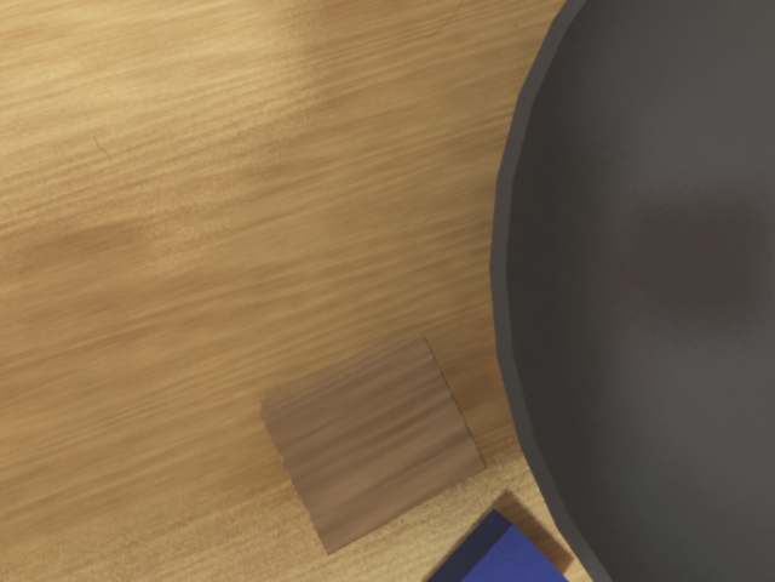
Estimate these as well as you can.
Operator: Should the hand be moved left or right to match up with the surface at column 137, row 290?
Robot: Left.
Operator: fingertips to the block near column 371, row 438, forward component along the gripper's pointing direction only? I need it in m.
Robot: 0.038m.
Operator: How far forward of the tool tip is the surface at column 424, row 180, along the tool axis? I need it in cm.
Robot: 8.8cm.
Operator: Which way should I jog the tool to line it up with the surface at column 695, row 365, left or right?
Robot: Right.
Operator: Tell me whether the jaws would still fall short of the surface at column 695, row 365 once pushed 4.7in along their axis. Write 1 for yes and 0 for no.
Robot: 0
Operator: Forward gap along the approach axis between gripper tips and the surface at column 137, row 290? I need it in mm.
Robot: 66mm.
